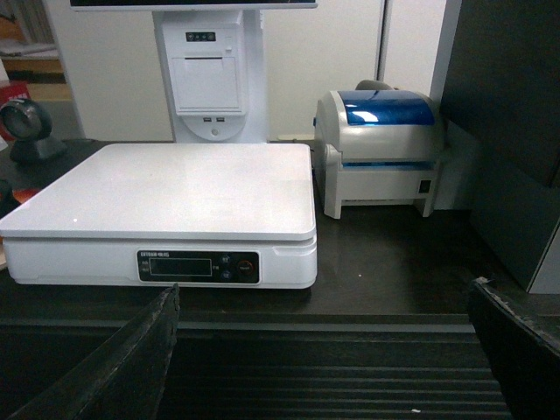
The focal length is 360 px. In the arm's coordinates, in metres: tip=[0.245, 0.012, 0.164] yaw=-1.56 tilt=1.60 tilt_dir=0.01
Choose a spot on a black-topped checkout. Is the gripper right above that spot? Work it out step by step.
Black-topped checkout: at (374, 343)
Where the gripper would land: below the picture
Gap right in the picture ≈ 0.087 m
Gap up in the picture ≈ 0.209 m
Picture right, in the arm's axes = (cos(yaw), sin(yaw)) = (cos(-1.56), sin(-1.56)) = (0.011, -1.000)
Picture up, in the arm's axes = (-sin(yaw), cos(yaw)) = (1.000, 0.011)
Move = gap right · picture right + gap up · picture up = 0.087 · (0.011, -1.000) + 0.209 · (1.000, 0.011) = (0.210, -0.085) m
Goal = tip + move = (0.245, 0.012) + (0.210, -0.085) = (0.455, -0.073) m
Length of the move = √(0.210² + (-0.085)²) = 0.227 m
Lined up (within 0.02 m)? 0.227 ≥ 0.02, so no
